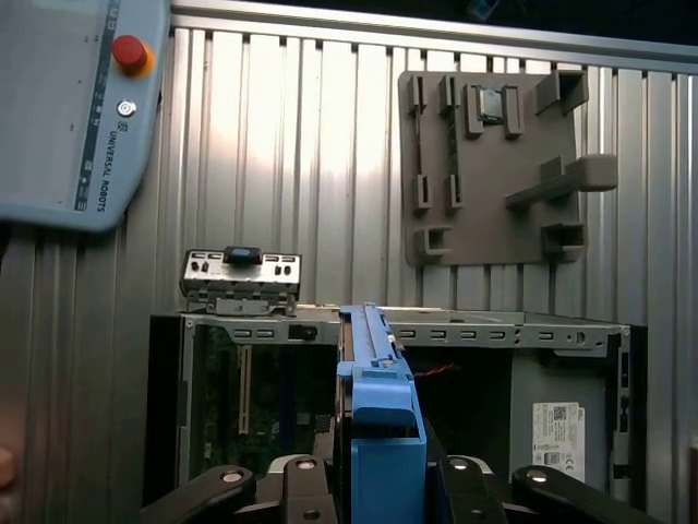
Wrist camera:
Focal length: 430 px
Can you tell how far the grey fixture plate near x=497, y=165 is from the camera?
Looks like 48.8 centimetres.

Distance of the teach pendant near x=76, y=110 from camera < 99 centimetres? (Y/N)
Y

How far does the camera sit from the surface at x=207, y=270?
32.7 centimetres.

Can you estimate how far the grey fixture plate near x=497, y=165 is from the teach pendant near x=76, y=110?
~44.2 centimetres

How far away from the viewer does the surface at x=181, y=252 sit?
Depth: 45.3 centimetres.

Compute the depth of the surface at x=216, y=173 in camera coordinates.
I'd estimate 45.9 centimetres.

